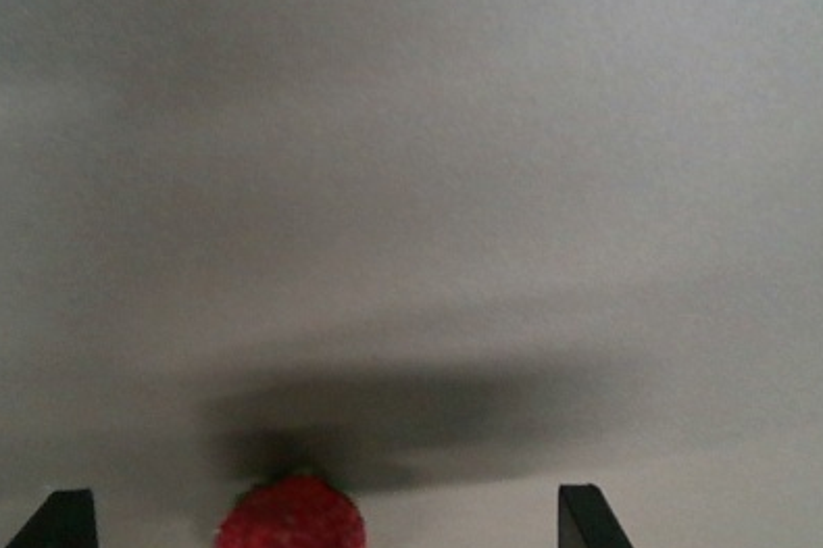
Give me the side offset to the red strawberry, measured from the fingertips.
left by 0.8 centimetres
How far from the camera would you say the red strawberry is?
around 16.2 centimetres
